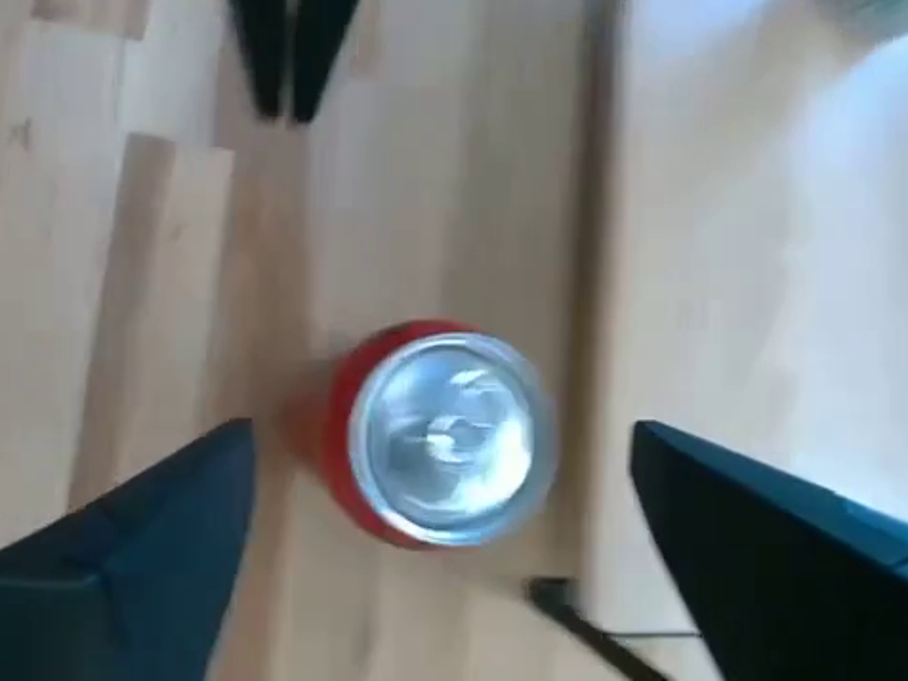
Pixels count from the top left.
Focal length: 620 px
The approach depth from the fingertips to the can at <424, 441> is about 5cm.
